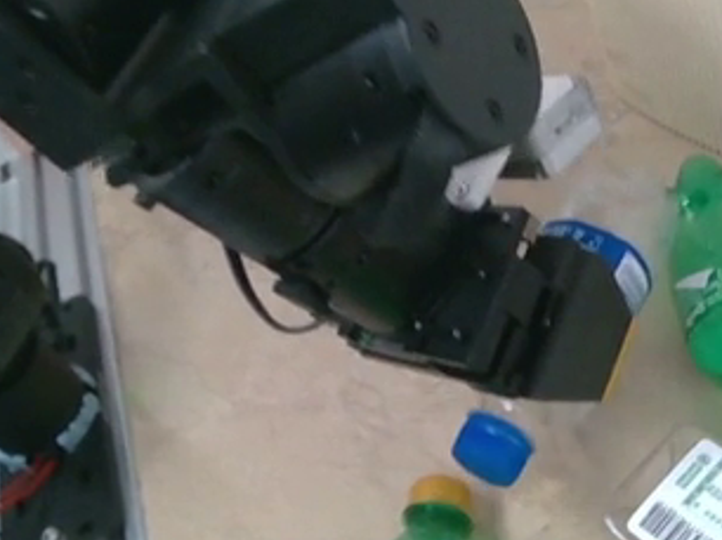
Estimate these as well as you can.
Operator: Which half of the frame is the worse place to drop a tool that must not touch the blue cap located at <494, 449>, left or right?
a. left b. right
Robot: b
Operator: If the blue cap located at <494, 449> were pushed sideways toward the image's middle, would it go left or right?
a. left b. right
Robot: a
